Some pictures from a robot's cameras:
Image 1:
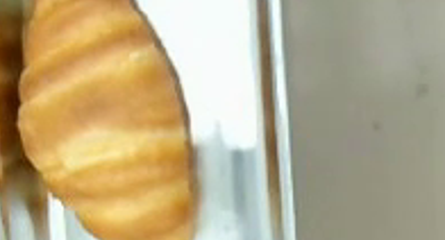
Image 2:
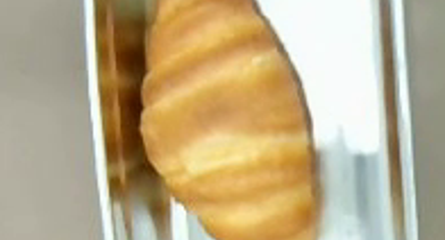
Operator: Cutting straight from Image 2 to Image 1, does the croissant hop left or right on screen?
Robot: Left
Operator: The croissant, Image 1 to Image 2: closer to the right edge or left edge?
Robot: Right edge
